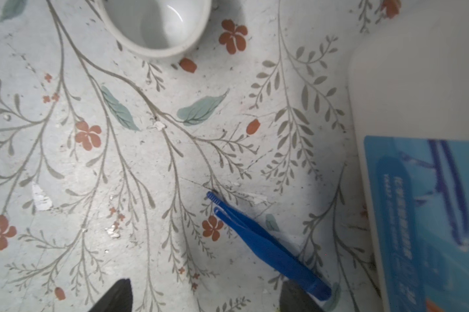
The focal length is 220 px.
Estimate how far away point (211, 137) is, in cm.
12.9
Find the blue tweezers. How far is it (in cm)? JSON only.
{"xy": [261, 242], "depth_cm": 12.4}
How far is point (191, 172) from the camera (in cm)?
13.1
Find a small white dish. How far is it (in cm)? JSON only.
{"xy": [154, 9], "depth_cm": 11.7}
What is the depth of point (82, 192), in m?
0.128
